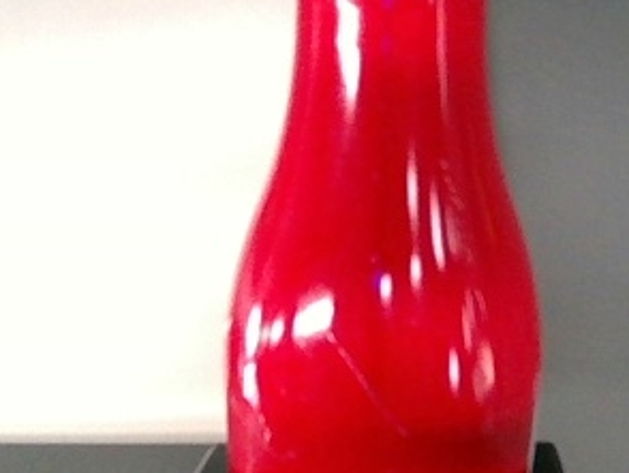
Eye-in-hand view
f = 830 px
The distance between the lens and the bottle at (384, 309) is 11.0 centimetres.
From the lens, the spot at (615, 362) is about 34.4 centimetres away.
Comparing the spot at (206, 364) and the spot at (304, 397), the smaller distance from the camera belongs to the spot at (304, 397).
